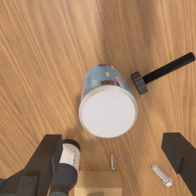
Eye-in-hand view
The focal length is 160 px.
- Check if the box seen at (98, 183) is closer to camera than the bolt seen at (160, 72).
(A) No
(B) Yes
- A
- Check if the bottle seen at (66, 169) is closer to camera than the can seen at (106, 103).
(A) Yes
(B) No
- B
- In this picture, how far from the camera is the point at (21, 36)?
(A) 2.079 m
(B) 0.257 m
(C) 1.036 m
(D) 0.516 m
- B
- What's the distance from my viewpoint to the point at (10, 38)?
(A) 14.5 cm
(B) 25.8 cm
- B
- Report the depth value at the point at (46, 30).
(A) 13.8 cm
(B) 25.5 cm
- B
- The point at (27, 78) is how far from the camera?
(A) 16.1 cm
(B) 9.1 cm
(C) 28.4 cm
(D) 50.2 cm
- C
